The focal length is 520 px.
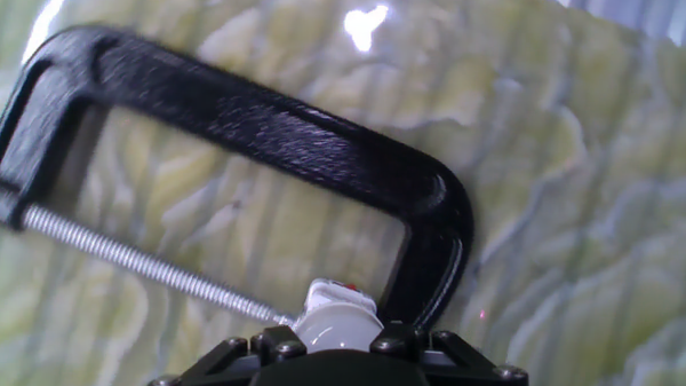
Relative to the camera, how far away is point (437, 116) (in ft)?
1.081

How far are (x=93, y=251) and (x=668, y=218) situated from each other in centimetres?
35.5

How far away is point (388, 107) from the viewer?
1.078 ft

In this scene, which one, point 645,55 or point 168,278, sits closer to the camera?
point 168,278

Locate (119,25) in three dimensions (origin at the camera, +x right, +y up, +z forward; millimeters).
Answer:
(-140, 104, 324)

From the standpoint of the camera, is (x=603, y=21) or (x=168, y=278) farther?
(x=603, y=21)

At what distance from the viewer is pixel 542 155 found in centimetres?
33.1

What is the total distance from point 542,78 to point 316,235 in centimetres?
17.6

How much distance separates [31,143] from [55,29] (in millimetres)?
75

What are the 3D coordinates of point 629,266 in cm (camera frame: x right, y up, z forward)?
(18.4, -4.7, 33.3)

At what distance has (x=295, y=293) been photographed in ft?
1.071

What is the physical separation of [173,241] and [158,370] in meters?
0.080

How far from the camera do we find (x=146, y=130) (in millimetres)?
324

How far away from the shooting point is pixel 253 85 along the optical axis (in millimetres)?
314

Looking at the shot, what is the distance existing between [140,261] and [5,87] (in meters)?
0.141

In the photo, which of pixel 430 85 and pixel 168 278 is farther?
pixel 430 85

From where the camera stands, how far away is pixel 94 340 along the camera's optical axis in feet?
1.056

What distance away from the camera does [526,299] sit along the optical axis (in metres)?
0.330

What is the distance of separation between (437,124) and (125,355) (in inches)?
9.54

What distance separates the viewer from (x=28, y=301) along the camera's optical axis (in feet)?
1.053

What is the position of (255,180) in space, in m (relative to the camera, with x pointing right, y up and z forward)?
(-0.055, 0.008, 0.326)
